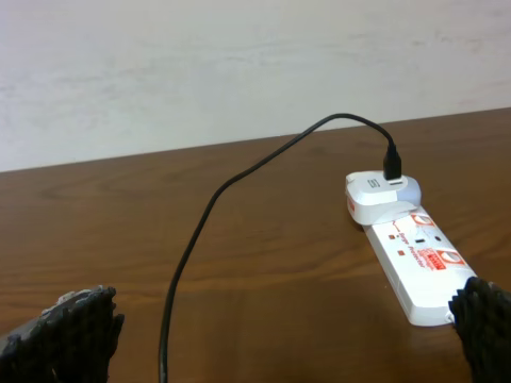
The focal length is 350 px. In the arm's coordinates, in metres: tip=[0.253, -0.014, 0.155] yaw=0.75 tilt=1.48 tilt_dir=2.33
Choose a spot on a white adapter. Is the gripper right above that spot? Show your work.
White adapter: pixel (378, 196)
Spot straight below the gripper: below the picture
Error right in the picture ≈ 0.088 m
Error up in the picture ≈ 0.234 m
Picture right, in the arm's axes = (cos(yaw), sin(yaw)) = (cos(0.75), sin(0.75)) = (0.732, 0.682)
Picture up, in the arm's axes = (-sin(yaw), cos(yaw)) = (-0.682, 0.732)
Move = error right × picture right + error up × picture up = 0.088 × (0.732, 0.682) + 0.234 × (-0.682, 0.732) = (-0.095, 0.231) m
New position = tip + move = (0.253, -0.014) + (-0.095, 0.231) = (0.158, 0.217) m
Distance to move = √((-0.095)² + 0.231²) = 0.250 m
Lined up (within 0.02 m)? 0.250 ≥ 0.02, so no
